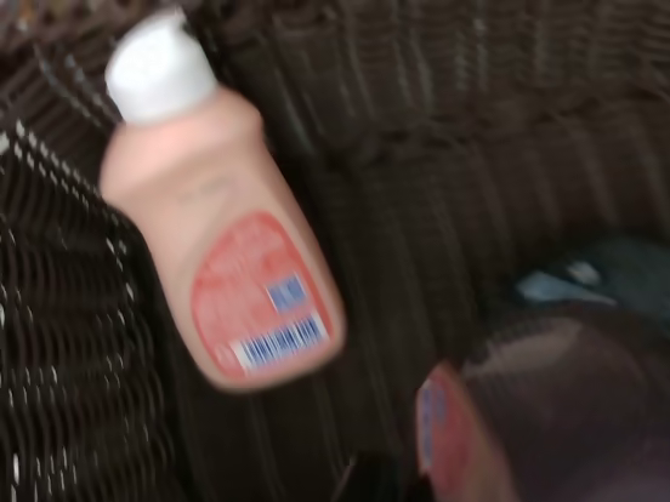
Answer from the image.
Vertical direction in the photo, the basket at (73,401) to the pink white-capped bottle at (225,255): up.
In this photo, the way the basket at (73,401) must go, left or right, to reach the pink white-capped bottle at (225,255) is right.
